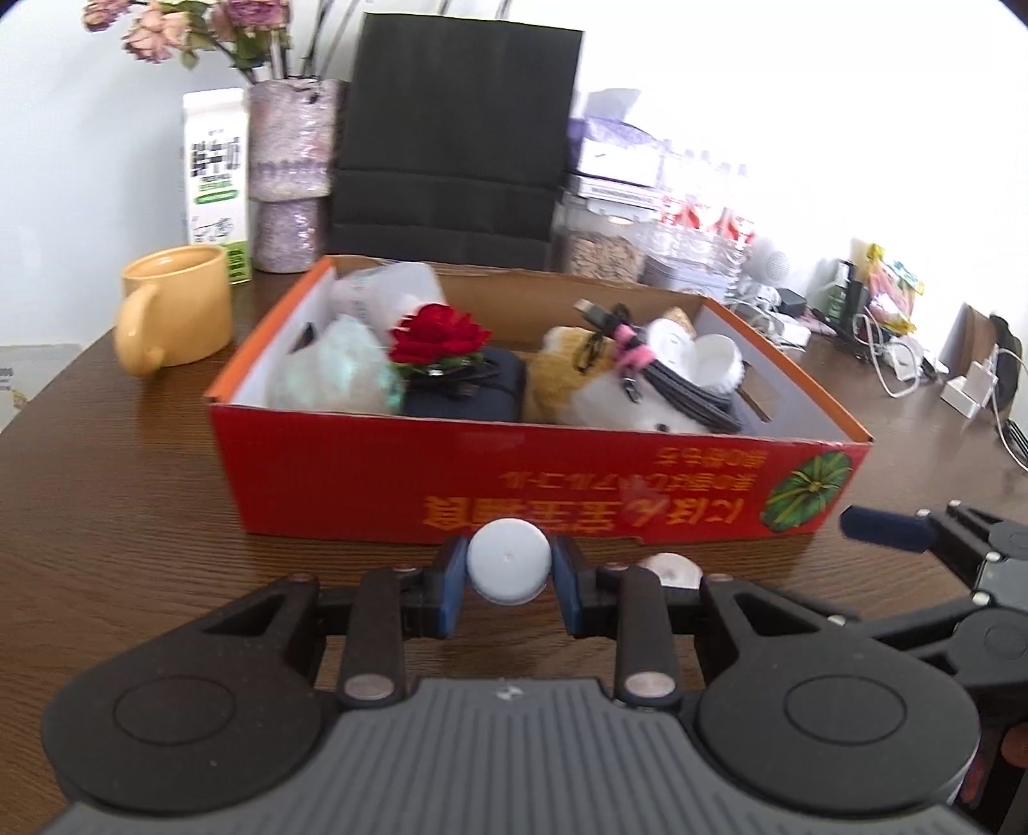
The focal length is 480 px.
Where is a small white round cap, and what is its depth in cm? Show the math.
Pixel: (508, 552)
Endpoints: (508, 518), (508, 605)
Size in pixels = 605 - 518 = 87 px
Real size ~ 2.3 cm
Depth = focal length * real size / size in pixels = 480 * 2.3 / 87 = 12.7 cm
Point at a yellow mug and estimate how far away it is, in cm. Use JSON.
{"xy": [177, 308], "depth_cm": 28.1}
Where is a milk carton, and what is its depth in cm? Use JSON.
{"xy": [216, 117], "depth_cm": 35.2}
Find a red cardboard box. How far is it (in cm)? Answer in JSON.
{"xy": [305, 474], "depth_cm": 17.3}
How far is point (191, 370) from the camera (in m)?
0.302
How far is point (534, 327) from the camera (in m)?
0.388
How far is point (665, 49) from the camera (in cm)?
47.7
